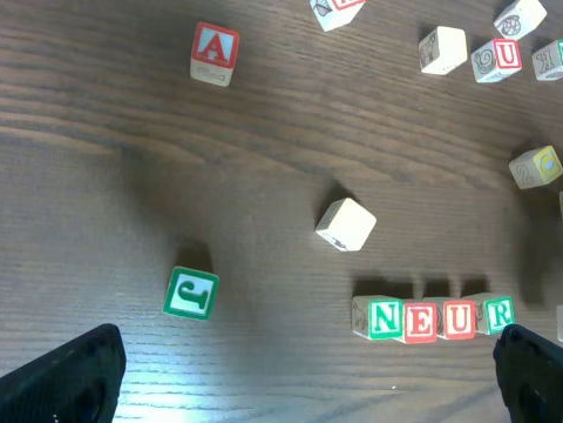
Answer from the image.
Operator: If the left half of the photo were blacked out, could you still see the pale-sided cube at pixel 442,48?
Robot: yes
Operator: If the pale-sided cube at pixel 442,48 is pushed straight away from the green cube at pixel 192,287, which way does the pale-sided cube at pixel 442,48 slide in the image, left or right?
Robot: right
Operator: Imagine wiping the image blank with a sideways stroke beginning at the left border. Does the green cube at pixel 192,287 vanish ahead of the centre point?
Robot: yes
